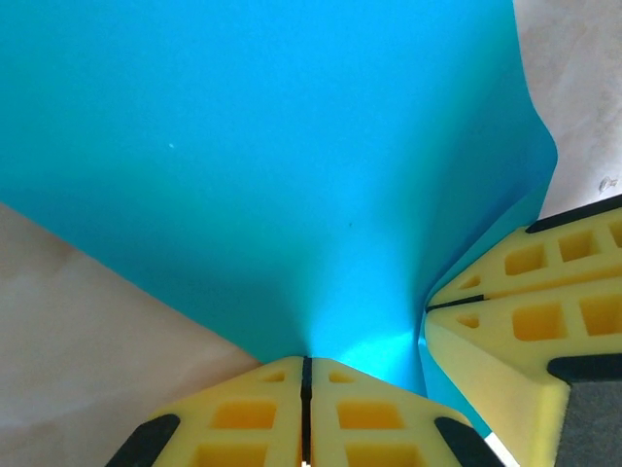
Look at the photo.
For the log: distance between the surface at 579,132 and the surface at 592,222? 4.6 centimeters.
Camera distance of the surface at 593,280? 8.4 centimeters.
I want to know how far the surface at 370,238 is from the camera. 9.0 centimeters.
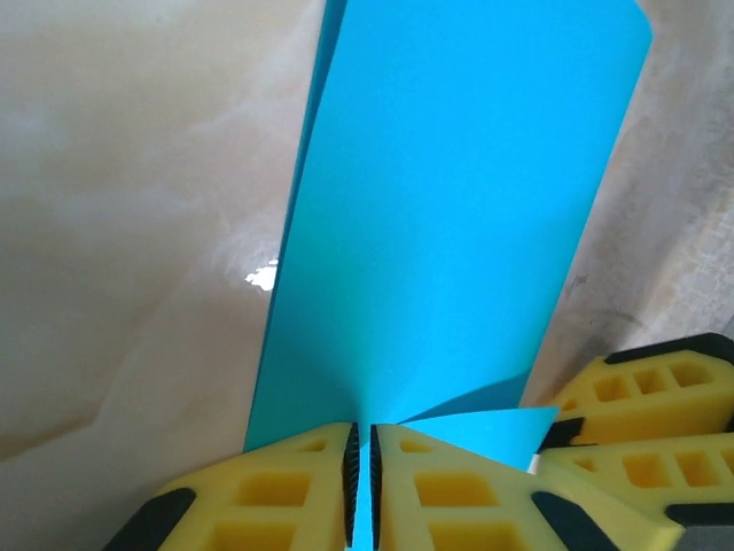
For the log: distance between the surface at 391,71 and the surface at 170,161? 3.8 centimeters.
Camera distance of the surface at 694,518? 10.8 centimeters.
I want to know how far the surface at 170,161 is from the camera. 5.4 centimeters.
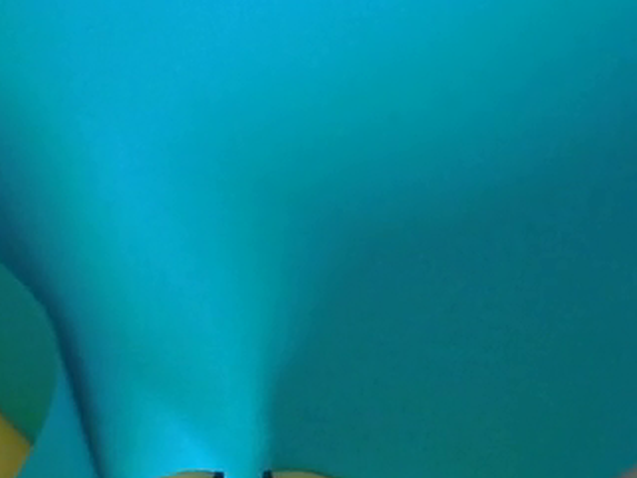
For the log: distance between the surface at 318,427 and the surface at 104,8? 5.6 centimeters.
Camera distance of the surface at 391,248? 7.9 centimeters.
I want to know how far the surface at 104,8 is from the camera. 9.2 centimeters.
